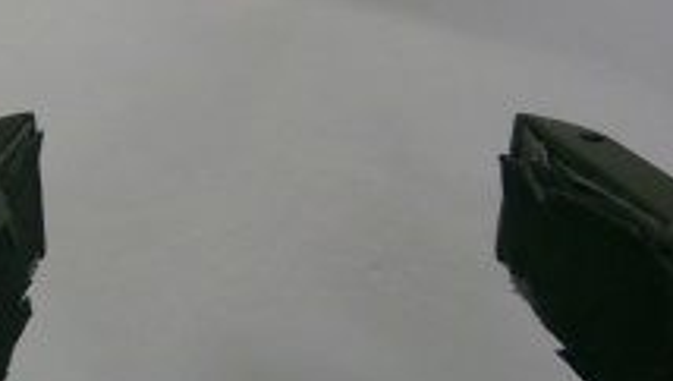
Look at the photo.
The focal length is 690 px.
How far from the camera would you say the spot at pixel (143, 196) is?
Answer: 0.185 m
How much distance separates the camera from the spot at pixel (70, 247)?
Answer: 0.177 m
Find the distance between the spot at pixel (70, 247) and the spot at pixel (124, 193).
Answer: 0.021 m
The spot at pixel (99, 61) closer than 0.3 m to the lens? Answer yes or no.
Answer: Yes
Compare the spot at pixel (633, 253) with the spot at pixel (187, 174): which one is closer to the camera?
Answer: The spot at pixel (633, 253)
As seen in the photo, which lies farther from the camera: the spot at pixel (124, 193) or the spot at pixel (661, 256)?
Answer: The spot at pixel (124, 193)
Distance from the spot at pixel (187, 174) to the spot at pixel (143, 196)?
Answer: 0.014 m
